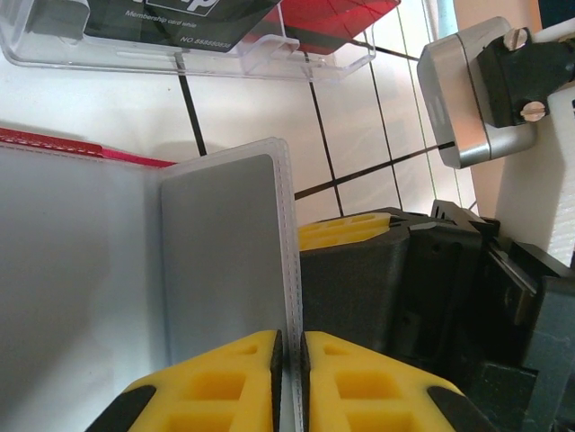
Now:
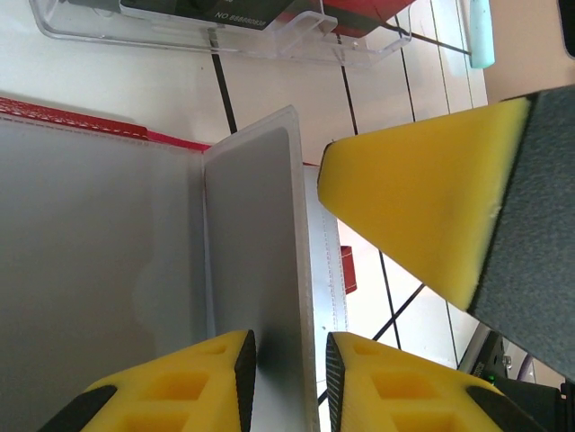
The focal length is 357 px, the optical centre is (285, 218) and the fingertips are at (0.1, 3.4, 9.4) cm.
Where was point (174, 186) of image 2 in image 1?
[131, 201]
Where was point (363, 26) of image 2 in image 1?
[329, 44]
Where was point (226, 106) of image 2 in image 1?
[193, 124]
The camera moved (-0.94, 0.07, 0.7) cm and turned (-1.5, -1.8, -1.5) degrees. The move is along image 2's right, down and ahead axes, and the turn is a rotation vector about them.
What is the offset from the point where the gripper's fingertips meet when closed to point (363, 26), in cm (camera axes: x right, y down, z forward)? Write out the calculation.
In image 1: (329, 44)
Lens distortion: small
Without the rotation = (329, 44) rotated by (1.5, 1.8, 1.5) degrees = (346, 33)
Disparity in x = 346 - 363 = -17 px
Pixels from centre = 346 - 285 = 61 px
Depth = (focal length * move right - pixels from centre * move ahead) / disparity = (357 * (-0.94) - 61 * 0.7) / (-17) = (-335.58 - 42.7) / (-17) = -378.28 / (-17) = 22.3 cm
Right of the camera = (x - centre x) * depth / focal length = (363 - 285) * 22.3 / 357 = 4.9 cm
Down from the camera = (y - centre y) * depth / focal length = (26 - 218) * 22.3 / 357 = -12.0 cm
From the fingertips = (right, down, depth) - fingertips = (4.9, -12.0, 22.3) - (0.1, 3.4, 9.4) = (4.8, -15.4, 12.9) cm
Would the fingertips close on that exact spot? no
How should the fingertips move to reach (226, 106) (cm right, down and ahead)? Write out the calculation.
In image 1: (193, 124)
Lens distortion: small
Without the rotation = (193, 124) rotated by (1.5, 1.8, 1.5) degrees = (207, 112)
Disparity in x = 207 - 226 = -19 px
Pixels from centre = 207 - 285 = -78 px
Depth = (focal length * move right - pixels from centre * move ahead) / disparity = (357 * (-0.94) - (-78) * 0.7) / (-19) = (-335.58 - (-54.6)) / (-19) = -280.98 / (-19) = 14.8 cm
Right of the camera = (x - centre x) * depth / focal length = (226 - 285) * 14.8 / 357 = -2.4 cm
Down from the camera = (y - centre y) * depth / focal length = (106 - 218) * 14.8 / 357 = -4.6 cm
From the fingertips = (right, down, depth) - fingertips = (-2.4, -4.6, 14.8) - (0.1, 3.4, 9.4) = (-2.5, -8.0, 5.4) cm
Would the fingertips close on that exact spot? no
